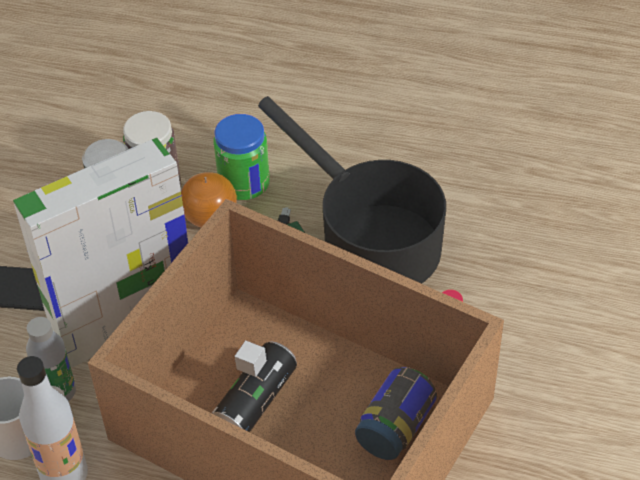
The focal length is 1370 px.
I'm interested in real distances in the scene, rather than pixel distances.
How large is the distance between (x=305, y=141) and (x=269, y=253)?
21.7 cm

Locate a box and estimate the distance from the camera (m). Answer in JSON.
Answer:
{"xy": [103, 242], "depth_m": 1.687}

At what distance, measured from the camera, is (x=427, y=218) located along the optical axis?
77.23 inches

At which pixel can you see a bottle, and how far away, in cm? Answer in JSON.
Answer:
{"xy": [51, 355], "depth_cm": 170.6}

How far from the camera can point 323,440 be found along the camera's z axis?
1.74 metres

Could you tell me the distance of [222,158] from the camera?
1.95 metres

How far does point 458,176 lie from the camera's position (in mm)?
2029

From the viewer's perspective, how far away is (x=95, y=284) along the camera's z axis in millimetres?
1732

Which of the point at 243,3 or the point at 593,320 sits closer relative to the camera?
the point at 593,320

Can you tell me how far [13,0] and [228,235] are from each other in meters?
0.76

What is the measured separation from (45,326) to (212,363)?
0.24 metres

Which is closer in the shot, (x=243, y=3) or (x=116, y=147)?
(x=116, y=147)

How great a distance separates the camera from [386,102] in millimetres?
2134

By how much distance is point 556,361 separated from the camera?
180.9 cm

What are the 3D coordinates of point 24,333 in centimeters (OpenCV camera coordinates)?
(-40.2, 12.7, 185.9)

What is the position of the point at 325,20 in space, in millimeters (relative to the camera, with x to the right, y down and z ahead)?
(9, -364, 2263)

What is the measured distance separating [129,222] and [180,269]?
87mm

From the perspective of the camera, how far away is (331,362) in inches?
71.36

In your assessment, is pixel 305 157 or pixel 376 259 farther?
pixel 305 157
